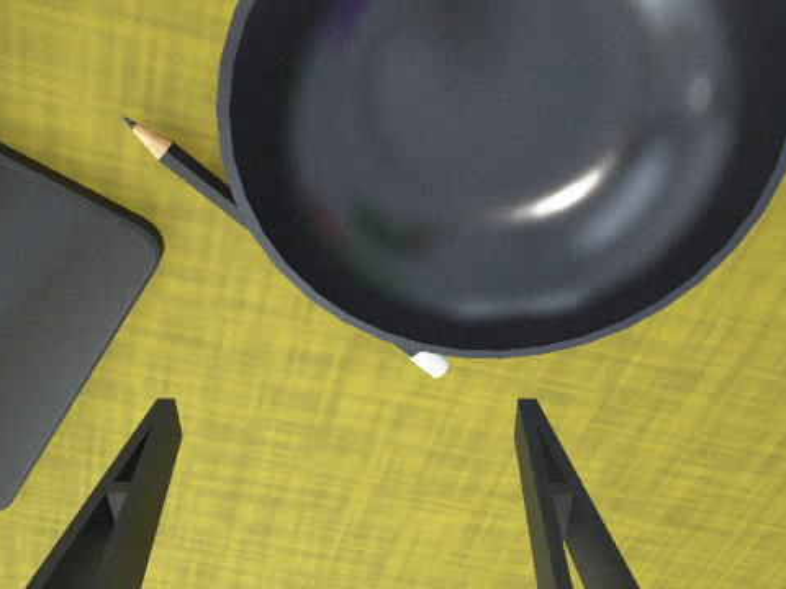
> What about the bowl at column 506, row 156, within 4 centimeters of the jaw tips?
No.
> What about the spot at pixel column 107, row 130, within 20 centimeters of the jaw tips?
Yes.
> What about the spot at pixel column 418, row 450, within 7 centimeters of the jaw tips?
No.
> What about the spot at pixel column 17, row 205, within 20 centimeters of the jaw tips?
Yes.
